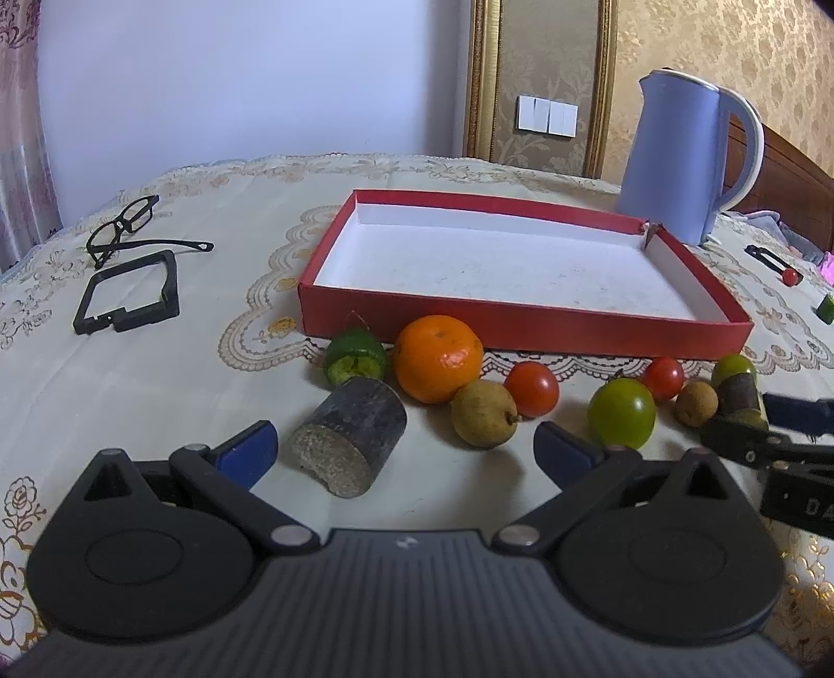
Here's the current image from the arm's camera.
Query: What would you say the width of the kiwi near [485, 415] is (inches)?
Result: 1.1 in.
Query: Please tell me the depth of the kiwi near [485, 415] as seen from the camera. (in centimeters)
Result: 15.3 cm.
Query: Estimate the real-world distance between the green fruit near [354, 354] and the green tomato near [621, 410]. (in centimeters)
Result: 12.2 cm.
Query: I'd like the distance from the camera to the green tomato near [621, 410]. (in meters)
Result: 0.148 m.
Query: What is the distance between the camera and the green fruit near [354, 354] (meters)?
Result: 0.175 m.
